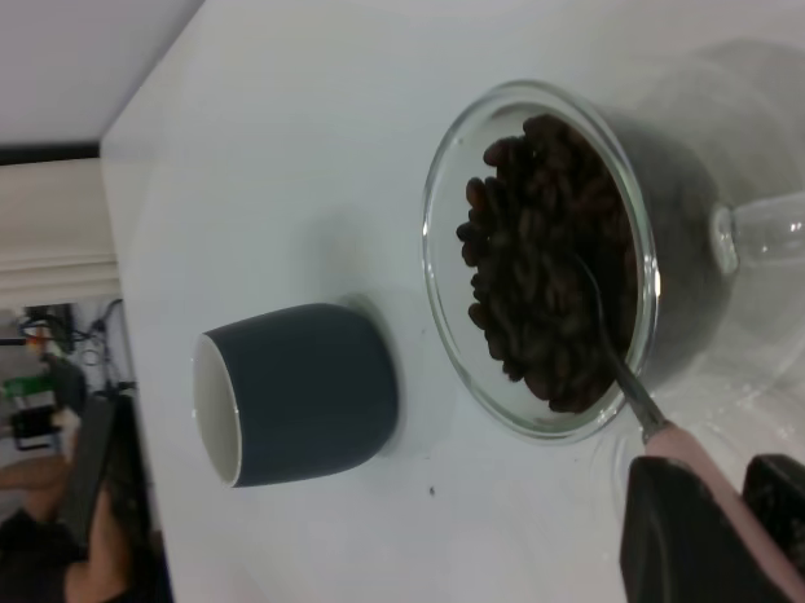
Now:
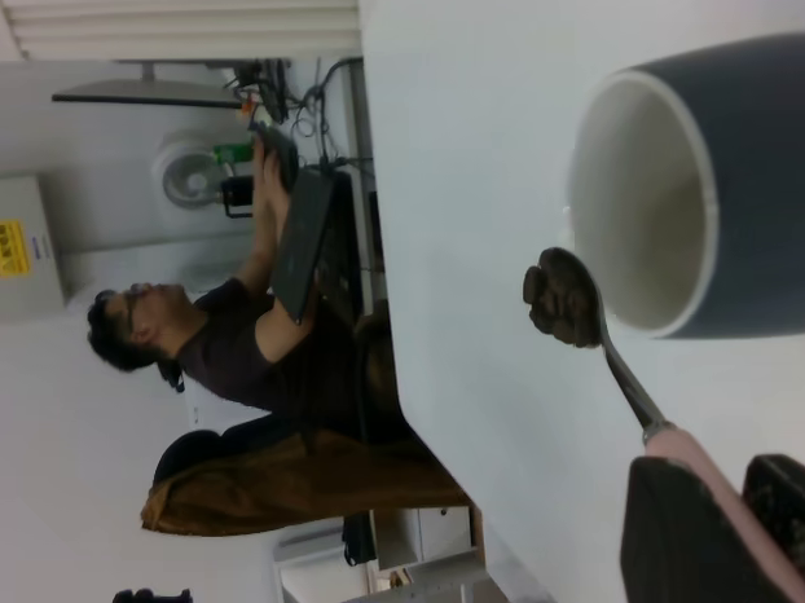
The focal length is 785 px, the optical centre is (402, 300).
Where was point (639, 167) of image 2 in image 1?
[227, 387]
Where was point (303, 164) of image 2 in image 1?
[90, 392]
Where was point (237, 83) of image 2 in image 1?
[27, 319]
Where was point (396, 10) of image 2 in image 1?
[141, 268]
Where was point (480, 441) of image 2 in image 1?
out of view
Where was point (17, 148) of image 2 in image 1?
out of view
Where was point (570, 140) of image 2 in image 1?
hidden
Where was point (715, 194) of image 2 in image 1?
[236, 402]
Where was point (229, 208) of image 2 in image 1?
[20, 442]
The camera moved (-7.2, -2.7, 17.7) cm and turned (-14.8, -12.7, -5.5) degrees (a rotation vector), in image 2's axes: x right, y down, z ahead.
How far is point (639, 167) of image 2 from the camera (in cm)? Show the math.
Match in image 1: (227, 387)
Lens distortion: small
Without the rotation = (227, 387) rotated by (14.8, 12.7, 5.5) degrees = (406, 174)
Parallax in x = 406 - 639 = -233 px
Pixels from centre = 406 - 402 = 4 px
Depth = (focal length * move right - pixels from centre * move ahead) / parallax = (785 * (-7.2) - 4 * 17.7) / (-233) = (-5652 - 70.8) / (-233) = -5722.8 / (-233) = 24.6 cm
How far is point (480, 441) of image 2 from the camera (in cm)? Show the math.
Match in image 1: out of view, so can't triangulate
Estimated depth: about 67.0 cm
